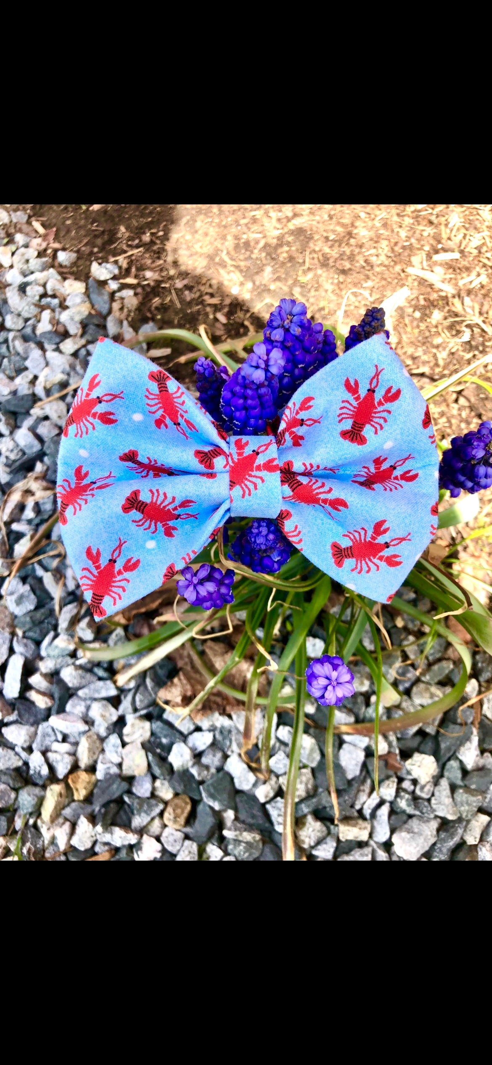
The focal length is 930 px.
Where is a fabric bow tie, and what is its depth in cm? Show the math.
Pixel: (217, 477)
Opposite edges: (58, 487), (435, 464)
Size in pixels = √((435 - 58)² + (487 - 464)²) = 378 px
Physical size ≈ 11.4 cm
Distance = focal length × physical size / size in pixels = 930 × 11.4 / 378 = 28.0 cm
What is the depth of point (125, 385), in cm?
27.7
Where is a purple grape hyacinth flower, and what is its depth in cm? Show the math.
Pixel: (210, 385)
Opposite edges: (203, 356), (216, 421)
Size in pixels = √((216 - 203)² + (421 - 356)²) = 66 px
Physical size ≈ 2.1 cm
Distance = focal length × physical size / size in pixels = 930 × 2.1 / 66 = 29.6 cm
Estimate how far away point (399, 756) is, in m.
0.35
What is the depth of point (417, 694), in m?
0.36
